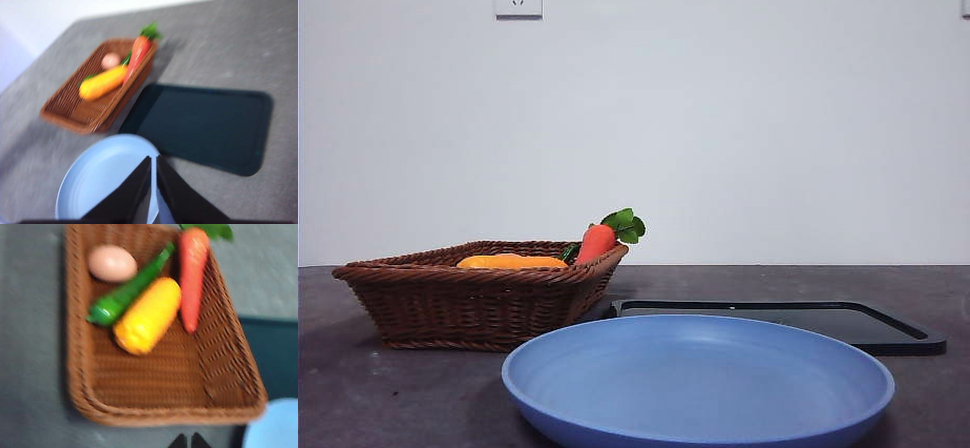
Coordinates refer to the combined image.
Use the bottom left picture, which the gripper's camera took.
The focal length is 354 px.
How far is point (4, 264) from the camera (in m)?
0.418
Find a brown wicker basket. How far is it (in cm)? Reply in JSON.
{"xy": [120, 376], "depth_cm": 38.0}
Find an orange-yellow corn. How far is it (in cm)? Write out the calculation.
Pixel: (145, 315)
Endpoints: (134, 302), (167, 330)
Size in the image = √((167 − 134)² + (330 − 302)²) = 43 px
Actual size ≈ 4.8 cm
Distance = focal length × actual size / size in the image = 354 × 4.8 / 43 = 39.5 cm
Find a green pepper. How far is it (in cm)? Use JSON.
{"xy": [125, 295], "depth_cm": 40.7}
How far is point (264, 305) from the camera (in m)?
0.592
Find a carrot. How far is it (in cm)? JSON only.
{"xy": [192, 275], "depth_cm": 46.3}
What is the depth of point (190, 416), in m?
0.318
